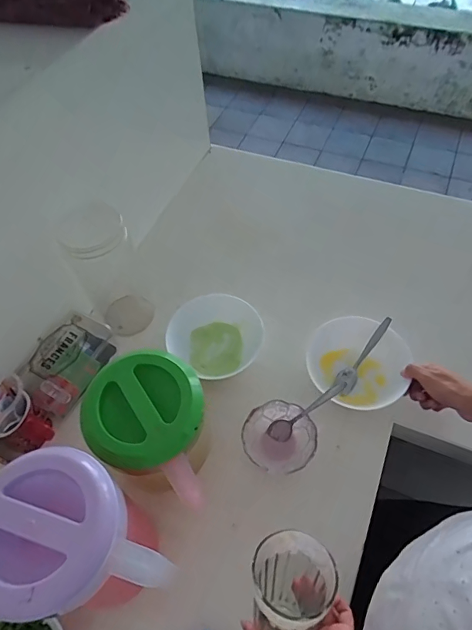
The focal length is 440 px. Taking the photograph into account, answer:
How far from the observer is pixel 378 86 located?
2.227 meters

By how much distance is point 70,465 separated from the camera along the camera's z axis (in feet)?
1.238

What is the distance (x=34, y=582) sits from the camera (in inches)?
12.95

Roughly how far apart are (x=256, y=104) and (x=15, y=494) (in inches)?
87.14

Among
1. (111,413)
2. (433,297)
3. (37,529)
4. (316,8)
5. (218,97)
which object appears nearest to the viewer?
(37,529)

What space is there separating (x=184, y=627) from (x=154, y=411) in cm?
24.5

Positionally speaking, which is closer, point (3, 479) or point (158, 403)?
point (3, 479)

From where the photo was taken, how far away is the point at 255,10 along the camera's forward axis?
2.169 metres

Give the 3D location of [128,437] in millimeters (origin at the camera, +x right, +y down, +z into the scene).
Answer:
(-116, 131, 467)

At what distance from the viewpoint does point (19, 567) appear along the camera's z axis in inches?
13.25

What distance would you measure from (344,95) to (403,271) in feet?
6.162

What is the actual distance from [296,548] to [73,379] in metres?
0.400

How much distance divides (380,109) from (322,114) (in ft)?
1.801

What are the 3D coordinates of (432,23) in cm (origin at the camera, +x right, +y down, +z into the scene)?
(87.2, -128.8, 193.0)

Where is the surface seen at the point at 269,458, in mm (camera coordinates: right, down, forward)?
(45, 192, 582)

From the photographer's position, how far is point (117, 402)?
0.489m

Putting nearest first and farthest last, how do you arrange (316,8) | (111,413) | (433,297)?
(111,413) < (433,297) < (316,8)

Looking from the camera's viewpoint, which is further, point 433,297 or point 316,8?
point 316,8

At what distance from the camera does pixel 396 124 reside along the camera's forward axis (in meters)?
2.056

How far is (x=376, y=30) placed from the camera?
6.501 ft

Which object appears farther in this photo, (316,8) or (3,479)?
(316,8)

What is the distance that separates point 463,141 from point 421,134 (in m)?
0.182

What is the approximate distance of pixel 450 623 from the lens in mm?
333
